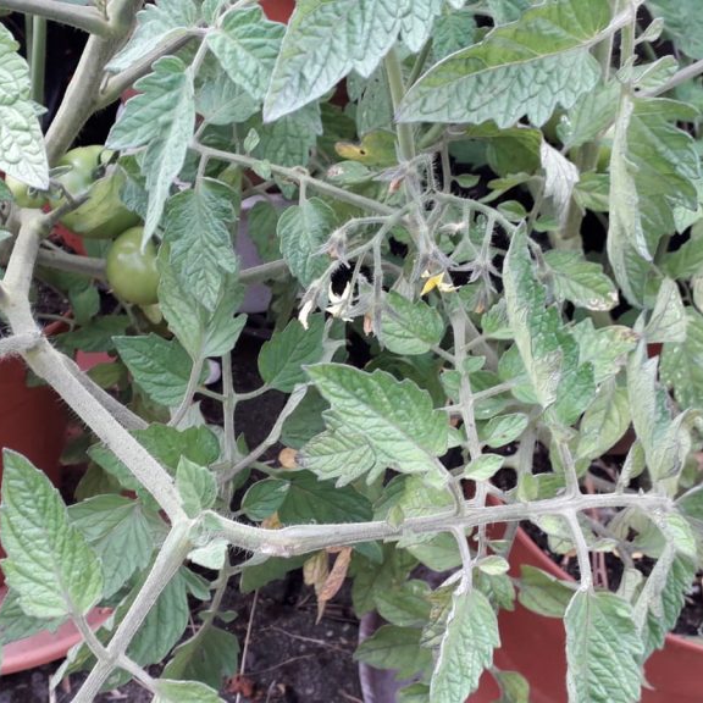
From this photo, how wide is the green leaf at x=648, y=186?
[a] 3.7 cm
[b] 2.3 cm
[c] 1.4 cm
[a] 3.7 cm
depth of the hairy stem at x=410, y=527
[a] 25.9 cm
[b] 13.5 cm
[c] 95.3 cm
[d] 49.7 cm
[d] 49.7 cm
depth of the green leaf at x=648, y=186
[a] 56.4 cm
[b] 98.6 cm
[a] 56.4 cm
